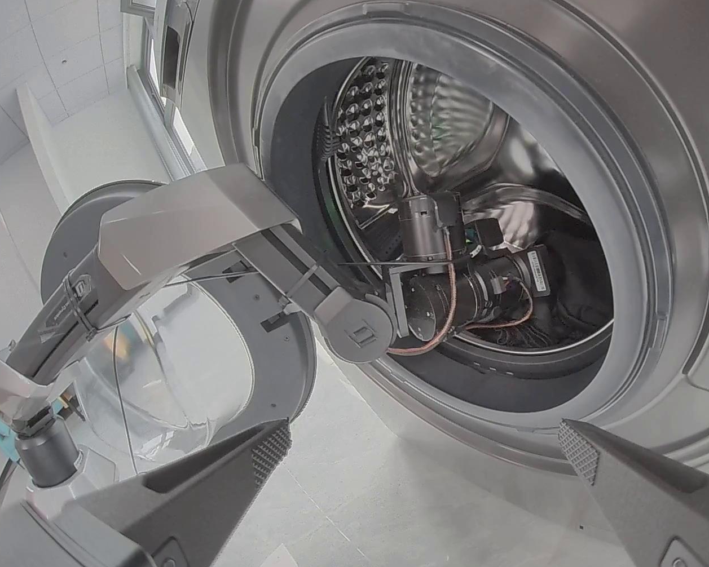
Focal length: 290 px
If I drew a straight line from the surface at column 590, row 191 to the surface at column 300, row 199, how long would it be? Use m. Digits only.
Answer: 0.267
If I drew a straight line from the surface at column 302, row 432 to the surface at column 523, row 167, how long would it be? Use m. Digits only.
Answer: 0.825
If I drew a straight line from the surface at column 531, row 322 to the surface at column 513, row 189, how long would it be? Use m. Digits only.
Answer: 0.207
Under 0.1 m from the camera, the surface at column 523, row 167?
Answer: Nope.
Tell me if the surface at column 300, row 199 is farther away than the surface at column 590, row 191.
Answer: Yep.
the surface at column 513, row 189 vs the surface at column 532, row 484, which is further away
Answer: surface at column 513, row 189
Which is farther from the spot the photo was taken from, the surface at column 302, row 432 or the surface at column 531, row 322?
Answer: surface at column 302, row 432
